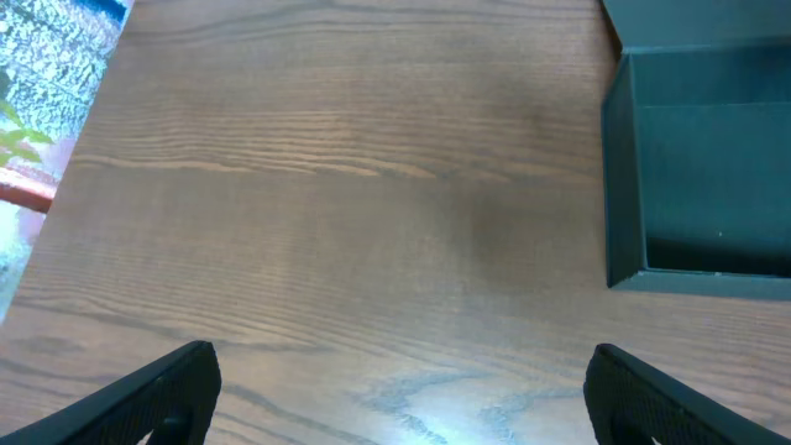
Input: Robot, how far forward along the gripper's pointing direction is the box at pixel (696,109) from your fingertips? Report lengths in inches. Round it.
Output: 12 inches forward.
Input: By how much, and which way, is the box at pixel (696,109) off to the side of the gripper? Report lengths in inches. Round it.
Output: It's 11 inches to the right.
